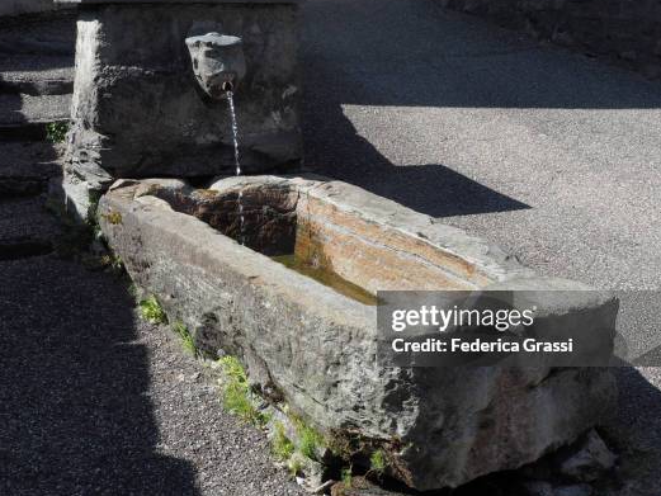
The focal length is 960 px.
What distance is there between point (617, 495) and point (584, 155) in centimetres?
409

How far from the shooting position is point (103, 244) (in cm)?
511

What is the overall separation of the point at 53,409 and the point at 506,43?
721cm

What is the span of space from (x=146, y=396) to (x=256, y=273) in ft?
2.60

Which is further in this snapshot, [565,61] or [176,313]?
[565,61]

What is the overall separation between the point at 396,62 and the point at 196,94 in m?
4.09

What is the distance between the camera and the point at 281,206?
4.94 m

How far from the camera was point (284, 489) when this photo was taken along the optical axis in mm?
3377

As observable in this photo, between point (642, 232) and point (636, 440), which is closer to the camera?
point (636, 440)

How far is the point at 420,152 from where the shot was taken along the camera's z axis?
698cm

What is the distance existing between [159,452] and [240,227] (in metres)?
1.66

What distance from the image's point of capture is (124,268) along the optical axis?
4.94 m

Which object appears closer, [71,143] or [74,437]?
[74,437]

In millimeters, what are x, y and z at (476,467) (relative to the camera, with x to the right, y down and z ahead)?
(482, 725, 3203)

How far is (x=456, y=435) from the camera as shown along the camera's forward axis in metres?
3.10

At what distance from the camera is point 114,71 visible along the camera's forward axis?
512 centimetres

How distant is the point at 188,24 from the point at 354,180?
168 centimetres

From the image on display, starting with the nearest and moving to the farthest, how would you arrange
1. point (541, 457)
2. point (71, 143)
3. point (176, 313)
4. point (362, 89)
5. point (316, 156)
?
point (541, 457) → point (176, 313) → point (71, 143) → point (316, 156) → point (362, 89)

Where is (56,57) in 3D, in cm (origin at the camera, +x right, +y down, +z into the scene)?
(-232, -161, 808)

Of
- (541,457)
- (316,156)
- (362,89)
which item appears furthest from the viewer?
(362,89)

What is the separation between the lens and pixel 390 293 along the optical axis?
375 centimetres

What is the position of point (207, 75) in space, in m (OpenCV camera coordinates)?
(-0.66, -0.92, 5.11)

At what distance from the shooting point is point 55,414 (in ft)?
12.3
